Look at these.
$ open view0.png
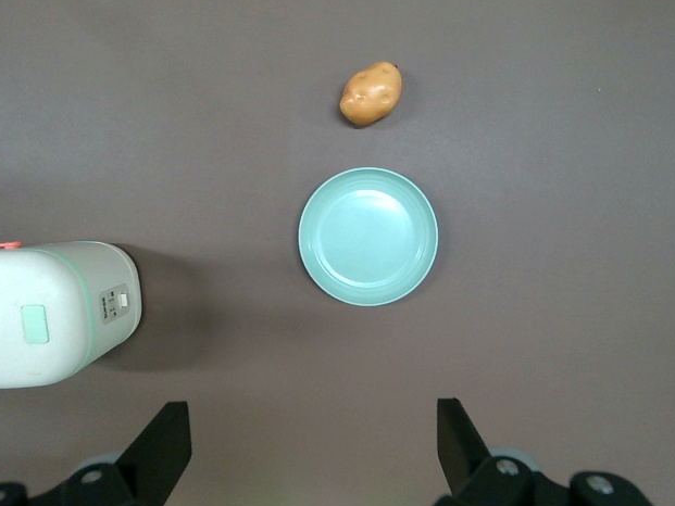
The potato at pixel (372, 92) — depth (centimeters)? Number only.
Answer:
54.5
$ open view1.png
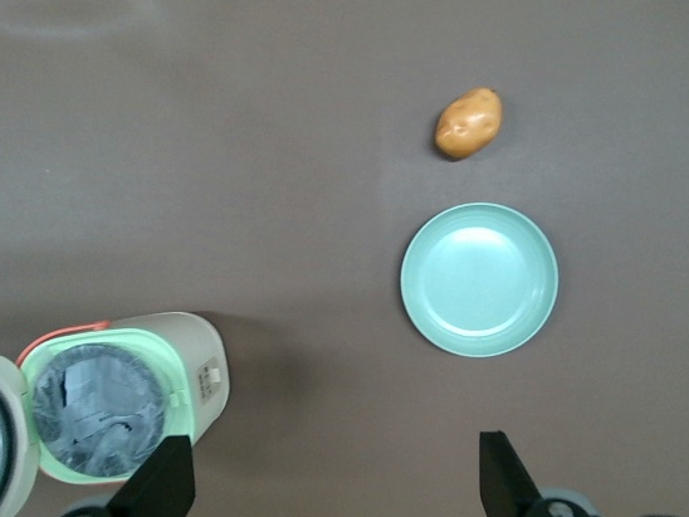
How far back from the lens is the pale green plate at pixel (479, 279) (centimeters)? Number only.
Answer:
62.2
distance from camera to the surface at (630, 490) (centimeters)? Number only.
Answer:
62.3
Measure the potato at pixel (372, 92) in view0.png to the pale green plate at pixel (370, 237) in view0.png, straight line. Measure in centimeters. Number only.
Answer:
19.7
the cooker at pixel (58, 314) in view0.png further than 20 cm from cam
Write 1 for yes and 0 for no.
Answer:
1
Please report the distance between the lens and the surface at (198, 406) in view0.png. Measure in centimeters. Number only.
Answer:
65.9
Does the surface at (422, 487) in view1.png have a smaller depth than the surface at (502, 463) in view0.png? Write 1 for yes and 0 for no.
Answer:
0
